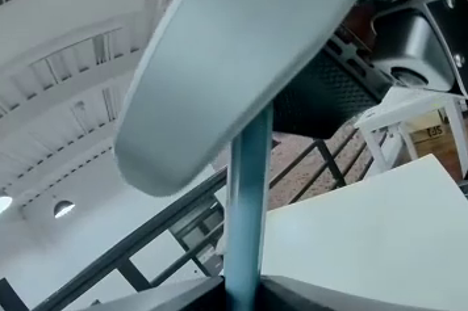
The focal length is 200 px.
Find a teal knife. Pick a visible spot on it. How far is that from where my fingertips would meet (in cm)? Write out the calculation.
Where the fingertips would meet: pixel (252, 271), depth ≈ 11.0 cm
Teal knife: pixel (249, 205), depth ≈ 7.2 cm
Forward = object depth − fingertip depth = 7.2 − 11.0 = -3.8 cm
Right of the fingertips ≈ -0.4 cm
Down from the fingertips ≈ -4.4 cm
Distance = √(forward² + right² + down²) = √((-3.8)² + (-0.4)² + (-4.4)²) = 5.8 cm
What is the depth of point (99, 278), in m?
0.661
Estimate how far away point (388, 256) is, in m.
0.281
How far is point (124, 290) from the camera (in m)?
4.202
